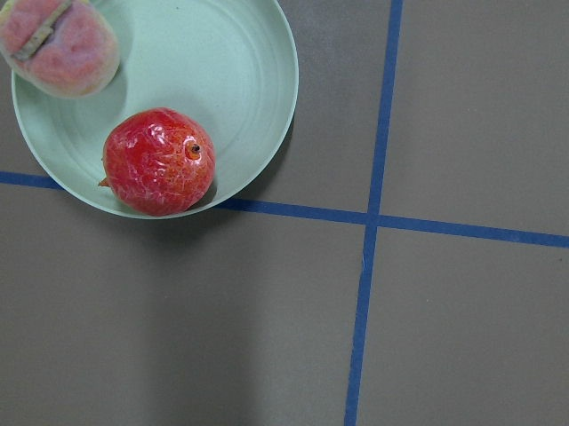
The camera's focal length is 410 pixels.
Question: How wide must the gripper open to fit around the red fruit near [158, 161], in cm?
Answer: Around 7.8 cm.

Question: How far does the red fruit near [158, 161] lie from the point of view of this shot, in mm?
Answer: Around 281 mm.

